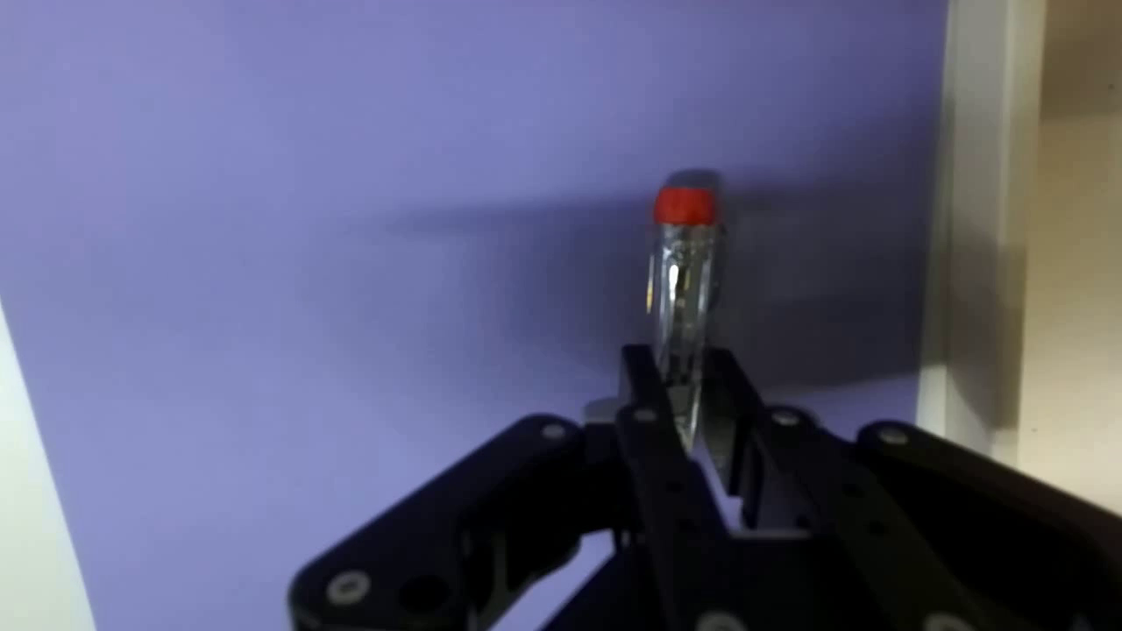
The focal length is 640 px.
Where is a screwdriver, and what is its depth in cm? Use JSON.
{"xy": [684, 272], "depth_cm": 16.4}
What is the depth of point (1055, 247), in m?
0.16
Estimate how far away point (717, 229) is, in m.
0.17
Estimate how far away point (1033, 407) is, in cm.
17.6
